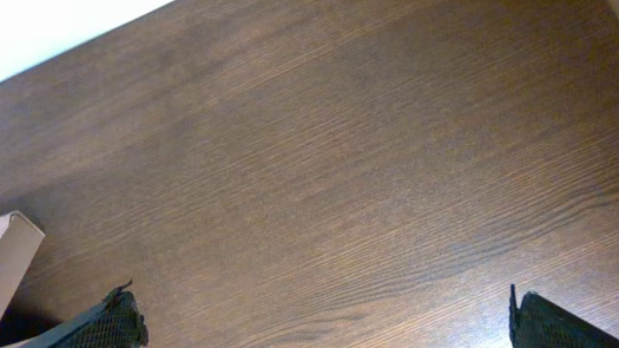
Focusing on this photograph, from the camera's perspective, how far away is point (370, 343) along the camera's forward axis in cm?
37.4

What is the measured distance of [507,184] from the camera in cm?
37.9

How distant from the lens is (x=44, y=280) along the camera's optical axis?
43.5 centimetres

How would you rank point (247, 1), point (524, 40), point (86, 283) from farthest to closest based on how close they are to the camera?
point (247, 1) → point (86, 283) → point (524, 40)

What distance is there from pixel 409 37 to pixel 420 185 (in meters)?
0.168

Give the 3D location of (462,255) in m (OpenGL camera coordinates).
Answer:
(0.153, -0.081, -0.374)

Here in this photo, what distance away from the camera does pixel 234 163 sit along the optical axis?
1.396ft

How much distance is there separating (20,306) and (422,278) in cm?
43.5

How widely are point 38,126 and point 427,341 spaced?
0.500 m

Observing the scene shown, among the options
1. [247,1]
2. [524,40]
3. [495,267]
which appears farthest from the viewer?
[247,1]

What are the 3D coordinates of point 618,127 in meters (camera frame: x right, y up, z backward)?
(0.317, 0.047, -0.372)

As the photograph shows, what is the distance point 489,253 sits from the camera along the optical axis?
0.371m

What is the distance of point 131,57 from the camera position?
1.533ft

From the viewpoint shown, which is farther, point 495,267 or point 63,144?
point 63,144

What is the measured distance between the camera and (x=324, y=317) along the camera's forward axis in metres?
0.384

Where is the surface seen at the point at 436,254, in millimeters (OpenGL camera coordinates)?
(128, -81, -378)

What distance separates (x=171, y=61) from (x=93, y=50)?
0.104 metres

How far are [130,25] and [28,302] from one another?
337 millimetres

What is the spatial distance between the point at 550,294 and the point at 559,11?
30.1 cm

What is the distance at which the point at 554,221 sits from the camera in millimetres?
367

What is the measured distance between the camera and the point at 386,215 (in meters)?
0.392

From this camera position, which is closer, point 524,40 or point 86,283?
point 524,40
